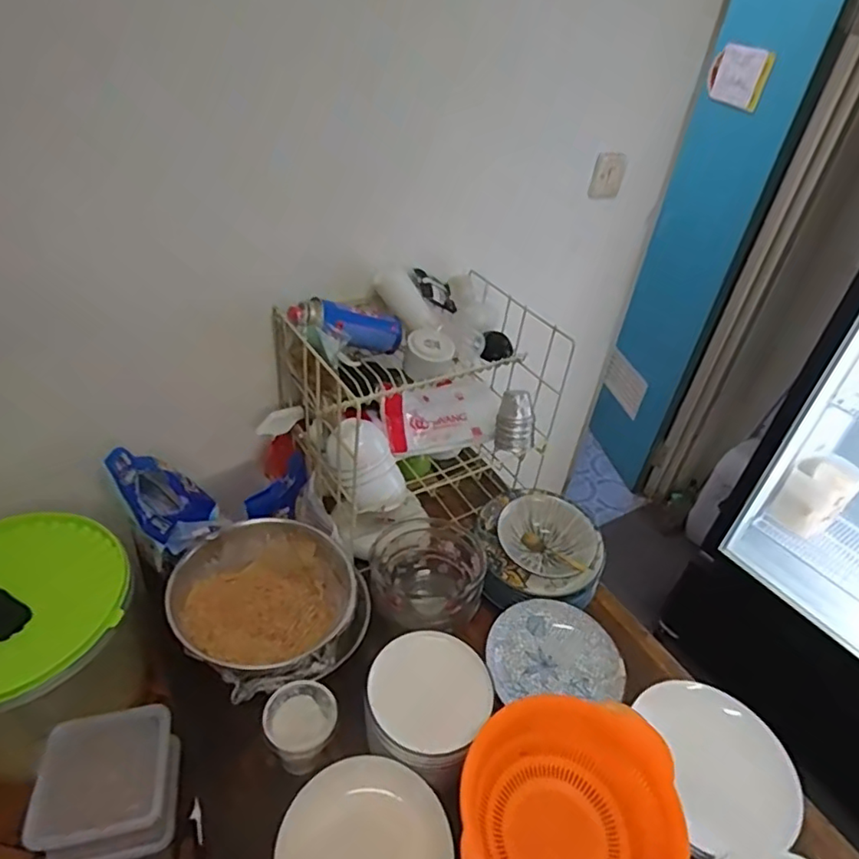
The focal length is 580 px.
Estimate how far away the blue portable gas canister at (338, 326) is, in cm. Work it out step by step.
Opposite edges: (287, 310), (402, 340)
Actual size ≈ 19.8 cm
Size in the image = √((402 - 287)² + (340 - 310)²) = 119 px
Depth = focal length × actual size / size in the image = 580 × 19.8 / 119 = 96.5 cm
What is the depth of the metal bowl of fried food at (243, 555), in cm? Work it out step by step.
Opposite edges: (164, 597), (356, 597)
Actual size ≈ 27.6 cm
Size in the image = 356 - 164 = 192 px
Depth = focal length × actual size / size in the image = 580 × 27.6 / 192 = 83.4 cm
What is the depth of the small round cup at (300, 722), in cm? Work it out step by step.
Opposite edges: (300, 680), (299, 775)
Actual size ≈ 12.5 cm
Size in the image = √((300 - 299)² + (775 - 680)²) = 95 px
Depth = focal length × actual size / size in the image = 580 × 12.5 / 95 = 76.3 cm
